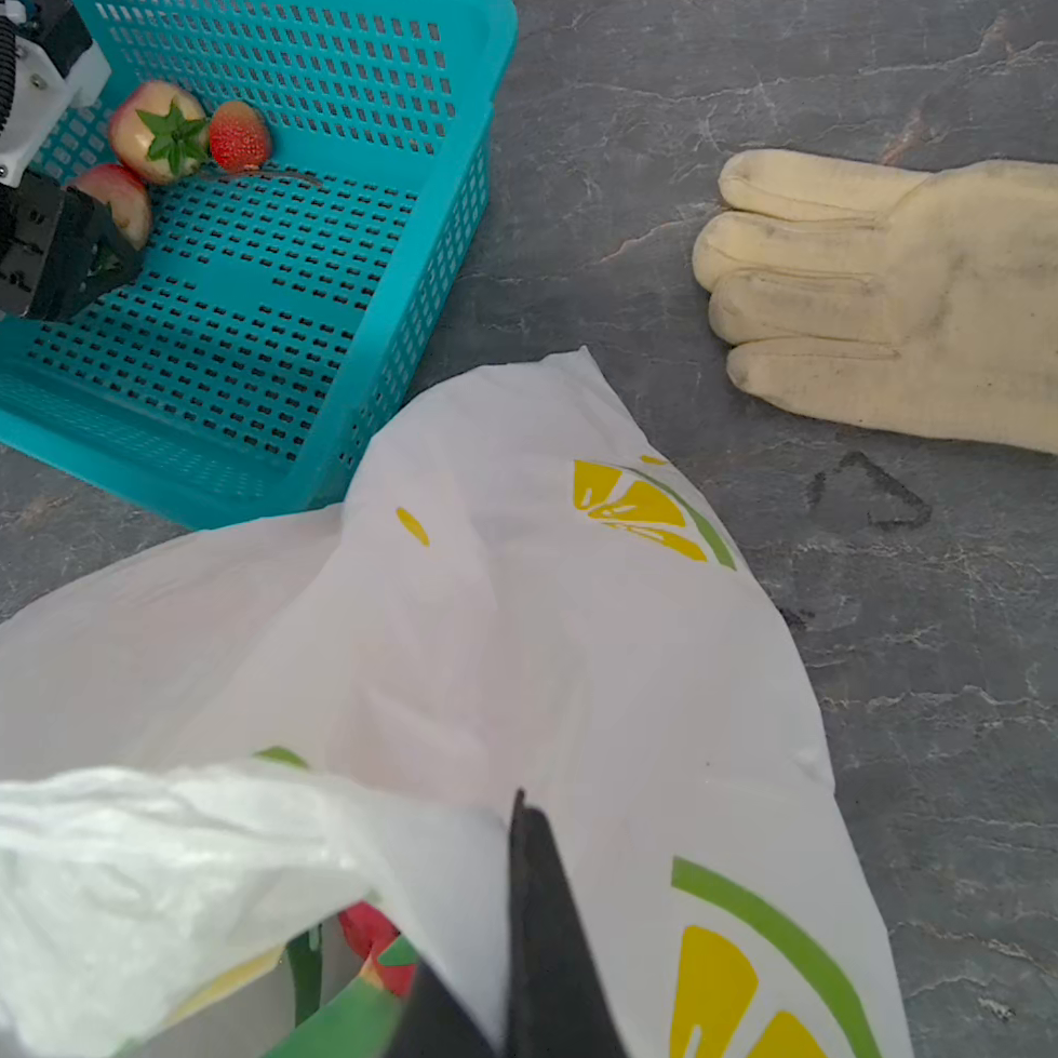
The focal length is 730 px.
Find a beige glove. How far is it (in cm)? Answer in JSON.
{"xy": [1025, 320], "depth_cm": 32.4}
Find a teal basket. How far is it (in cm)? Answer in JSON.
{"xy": [468, 28], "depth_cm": 34.6}
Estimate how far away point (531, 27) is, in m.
0.461
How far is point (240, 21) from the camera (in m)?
0.409
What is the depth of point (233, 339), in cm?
43.3
